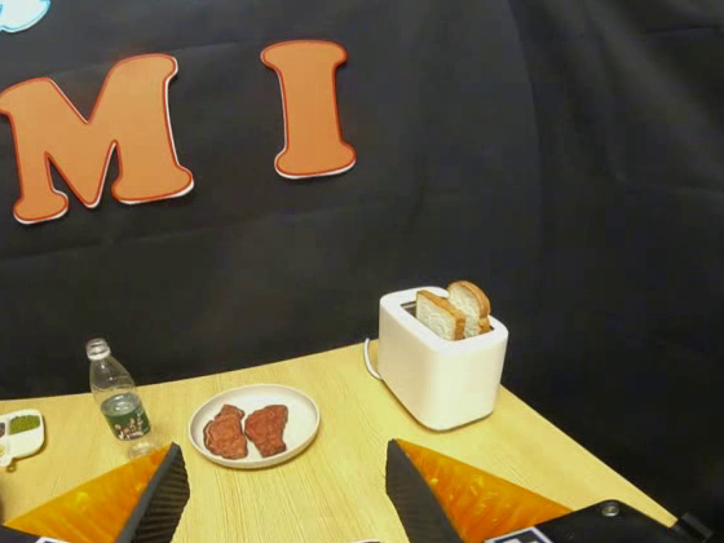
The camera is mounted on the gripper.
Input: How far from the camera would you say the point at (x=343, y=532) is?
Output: In camera coordinates, the point at (x=343, y=532) has a depth of 39.0 cm.
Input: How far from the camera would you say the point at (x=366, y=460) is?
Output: In camera coordinates, the point at (x=366, y=460) has a depth of 51.5 cm.
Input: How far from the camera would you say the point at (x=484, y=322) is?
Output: In camera coordinates, the point at (x=484, y=322) has a depth of 55.1 cm.
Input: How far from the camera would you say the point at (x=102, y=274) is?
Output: In camera coordinates, the point at (x=102, y=274) has a depth of 70.3 cm.
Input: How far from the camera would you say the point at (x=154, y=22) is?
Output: In camera coordinates, the point at (x=154, y=22) has a depth of 58.5 cm.
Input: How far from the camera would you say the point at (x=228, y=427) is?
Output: In camera coordinates, the point at (x=228, y=427) has a depth of 57.4 cm.
